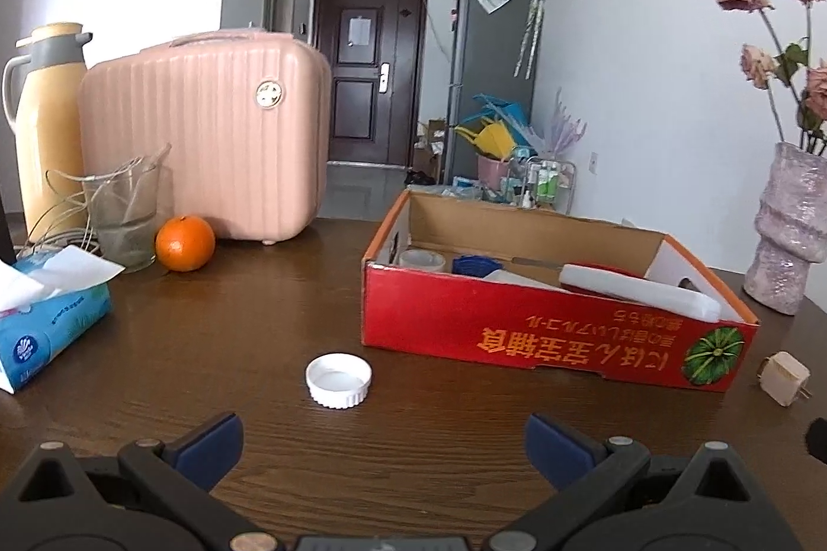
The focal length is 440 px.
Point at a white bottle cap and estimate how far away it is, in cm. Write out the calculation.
Position in the image: (339, 380)
Endpoints: (305, 381), (371, 381)
Size in pixels = 371 - 305 = 66 px
Actual size ≈ 4.2 cm
Distance from the camera = focal length · actual size / size in pixels = 440 · 4.2 / 66 = 28.0 cm
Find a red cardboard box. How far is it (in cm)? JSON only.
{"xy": [554, 327], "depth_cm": 29.5}
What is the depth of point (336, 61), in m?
4.085
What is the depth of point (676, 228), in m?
1.077
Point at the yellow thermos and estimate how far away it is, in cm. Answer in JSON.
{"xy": [47, 114], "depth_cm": 40.9}
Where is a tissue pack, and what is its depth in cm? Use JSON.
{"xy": [26, 321], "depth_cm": 24.6}
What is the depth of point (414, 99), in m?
4.251
